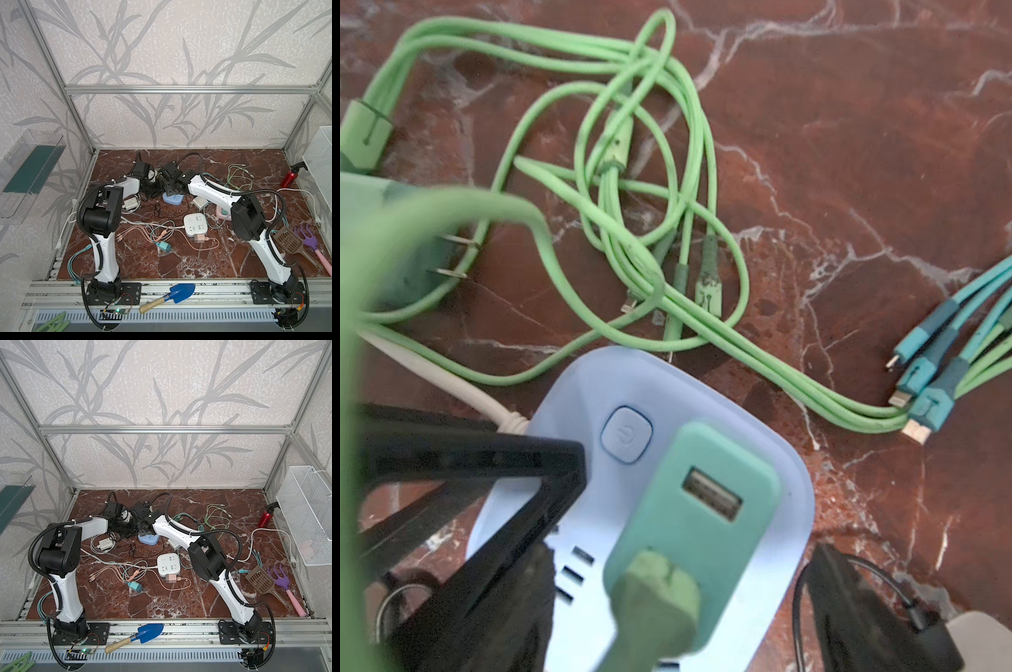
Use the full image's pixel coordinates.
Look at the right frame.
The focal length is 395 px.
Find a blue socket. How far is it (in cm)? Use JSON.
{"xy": [677, 384], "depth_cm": 13.3}
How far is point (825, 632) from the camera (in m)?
0.083
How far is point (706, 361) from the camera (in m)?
0.163
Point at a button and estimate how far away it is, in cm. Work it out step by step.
Position in the image: (625, 433)
Endpoints: (606, 423), (646, 447)
Size in the image = √((646 - 606)² + (447 - 423)²) = 47 px
Physical size ≈ 1.5 cm
Depth = focal length · physical size / size in the image = 395 · 1.5 / 47 = 12.6 cm
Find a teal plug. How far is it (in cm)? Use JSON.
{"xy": [663, 529], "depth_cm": 8.3}
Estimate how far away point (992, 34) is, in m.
0.177
